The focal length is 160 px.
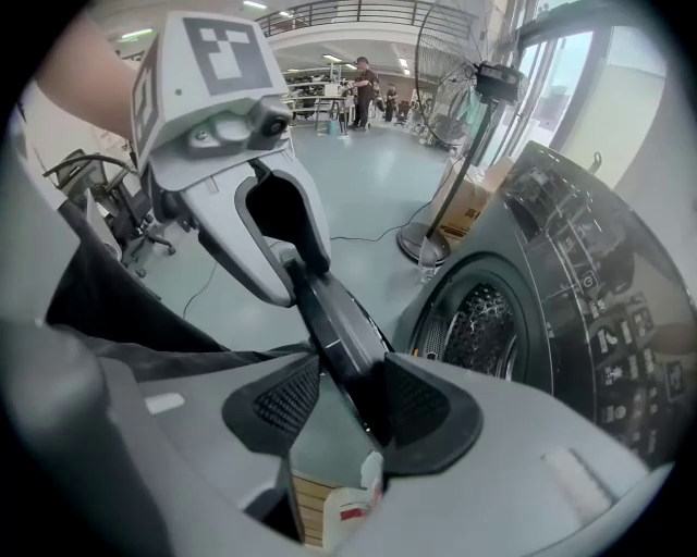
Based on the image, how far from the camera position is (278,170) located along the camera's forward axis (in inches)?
4.33

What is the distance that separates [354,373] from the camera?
0.330 ft

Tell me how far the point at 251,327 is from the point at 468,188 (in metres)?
1.53

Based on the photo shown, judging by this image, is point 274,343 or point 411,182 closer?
point 274,343

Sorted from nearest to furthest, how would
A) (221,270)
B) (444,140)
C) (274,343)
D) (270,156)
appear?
(270,156)
(274,343)
(221,270)
(444,140)

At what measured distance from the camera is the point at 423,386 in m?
0.06

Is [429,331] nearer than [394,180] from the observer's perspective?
Yes

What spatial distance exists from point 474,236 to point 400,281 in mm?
663

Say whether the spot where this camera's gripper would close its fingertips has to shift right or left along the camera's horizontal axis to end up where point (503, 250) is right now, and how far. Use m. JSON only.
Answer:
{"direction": "right", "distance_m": 0.252}

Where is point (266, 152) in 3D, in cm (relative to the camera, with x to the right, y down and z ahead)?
(-6.5, -9.4, 10.0)

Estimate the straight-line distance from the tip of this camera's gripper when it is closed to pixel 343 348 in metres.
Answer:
0.003

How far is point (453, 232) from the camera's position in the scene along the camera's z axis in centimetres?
114.3

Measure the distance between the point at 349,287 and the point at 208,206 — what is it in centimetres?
88.4

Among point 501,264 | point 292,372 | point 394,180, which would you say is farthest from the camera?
point 394,180

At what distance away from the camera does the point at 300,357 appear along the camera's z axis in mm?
99

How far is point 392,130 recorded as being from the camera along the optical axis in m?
3.09

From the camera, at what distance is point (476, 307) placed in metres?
0.38

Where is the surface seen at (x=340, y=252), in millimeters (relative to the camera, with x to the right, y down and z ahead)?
(-75, -144, 1072)

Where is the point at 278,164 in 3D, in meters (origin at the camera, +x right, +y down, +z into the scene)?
(-0.058, -0.088, 0.110)

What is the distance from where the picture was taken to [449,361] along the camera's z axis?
393 mm

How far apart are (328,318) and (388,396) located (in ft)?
0.23

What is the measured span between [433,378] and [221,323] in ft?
3.45

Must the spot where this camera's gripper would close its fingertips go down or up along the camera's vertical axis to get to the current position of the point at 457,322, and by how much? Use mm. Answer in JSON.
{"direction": "down", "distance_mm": 90}

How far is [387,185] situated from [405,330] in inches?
59.06

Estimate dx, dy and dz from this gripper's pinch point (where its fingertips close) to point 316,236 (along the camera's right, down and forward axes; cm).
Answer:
(-2.4, -8.6, 3.2)

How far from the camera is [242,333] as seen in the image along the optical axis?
744 mm

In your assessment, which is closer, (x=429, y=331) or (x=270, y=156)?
(x=270, y=156)
